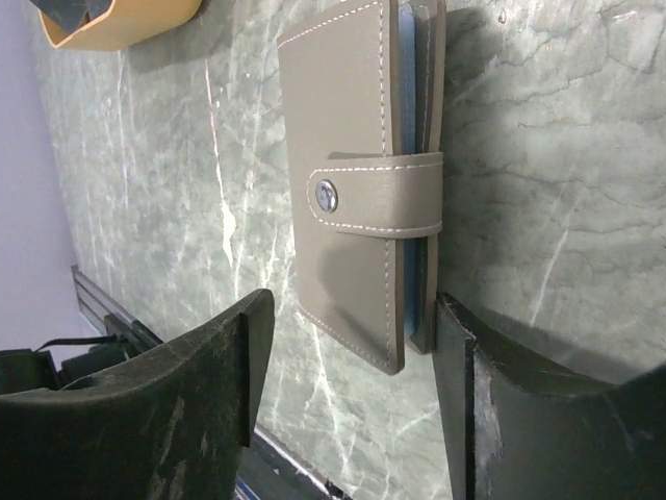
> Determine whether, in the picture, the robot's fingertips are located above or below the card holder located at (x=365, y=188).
The robot's fingertips appear below the card holder located at (x=365, y=188) in the picture.
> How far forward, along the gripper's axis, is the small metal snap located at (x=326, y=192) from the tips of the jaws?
The approach-axis offset between the TCP and the small metal snap located at (x=326, y=192) is 1.7 cm.
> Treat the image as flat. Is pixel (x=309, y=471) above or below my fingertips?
Pixel (x=309, y=471) appears below the fingertips in the image.
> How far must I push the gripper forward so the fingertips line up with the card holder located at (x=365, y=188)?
The forward offset of the card holder located at (x=365, y=188) from the gripper's fingertips along the approach axis is 1.1 cm.
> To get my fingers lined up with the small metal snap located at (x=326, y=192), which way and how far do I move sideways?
Measured sideways from the fingers, the position of the small metal snap located at (x=326, y=192) is 0.7 cm left.
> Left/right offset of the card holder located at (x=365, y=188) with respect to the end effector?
Laterally, the card holder located at (x=365, y=188) lies away from the gripper tips by 0.5 cm right.
